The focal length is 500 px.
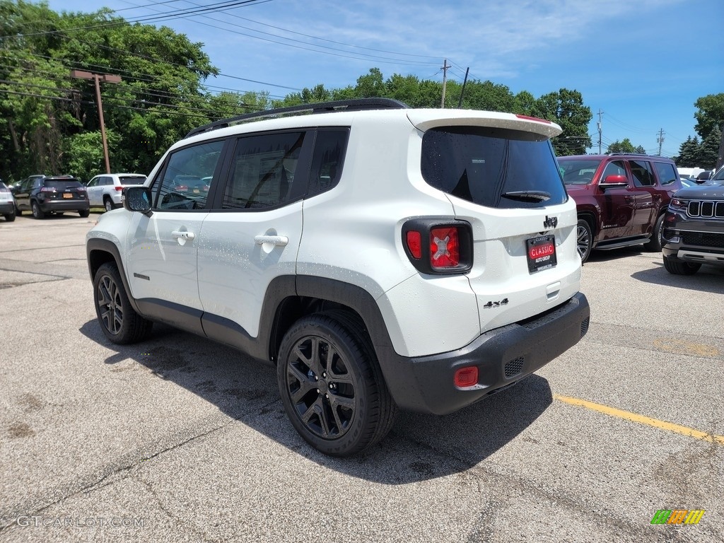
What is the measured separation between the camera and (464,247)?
7.95 ft

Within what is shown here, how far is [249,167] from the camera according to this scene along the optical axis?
333cm

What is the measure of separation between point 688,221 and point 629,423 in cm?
501

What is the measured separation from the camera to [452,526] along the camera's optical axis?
7.32 ft

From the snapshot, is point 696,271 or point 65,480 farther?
point 696,271

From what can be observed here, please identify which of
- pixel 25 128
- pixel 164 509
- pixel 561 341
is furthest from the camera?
pixel 25 128

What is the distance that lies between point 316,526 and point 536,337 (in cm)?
144

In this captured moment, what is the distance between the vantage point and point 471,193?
251cm

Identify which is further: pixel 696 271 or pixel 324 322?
pixel 696 271

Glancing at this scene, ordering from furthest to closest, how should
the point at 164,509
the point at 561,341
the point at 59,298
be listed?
1. the point at 59,298
2. the point at 561,341
3. the point at 164,509

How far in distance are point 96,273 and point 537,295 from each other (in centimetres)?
422

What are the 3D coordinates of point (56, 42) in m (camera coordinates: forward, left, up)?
(35.94, 22.03, 16.53)

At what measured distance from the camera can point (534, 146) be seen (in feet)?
10.1

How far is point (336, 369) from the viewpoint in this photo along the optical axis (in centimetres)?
272

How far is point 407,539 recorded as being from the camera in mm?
2156

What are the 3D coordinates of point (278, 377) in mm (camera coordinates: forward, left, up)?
(3004, 505, -637)

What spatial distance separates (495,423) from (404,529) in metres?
1.16

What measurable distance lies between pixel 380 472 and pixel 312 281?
1083 mm

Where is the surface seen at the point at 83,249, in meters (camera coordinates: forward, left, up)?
(11.69, 6.54, 0.52)

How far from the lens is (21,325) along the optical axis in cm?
556

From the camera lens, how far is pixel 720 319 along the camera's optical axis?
5.34 m

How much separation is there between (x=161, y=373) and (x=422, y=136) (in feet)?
9.66

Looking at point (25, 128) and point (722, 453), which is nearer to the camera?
point (722, 453)
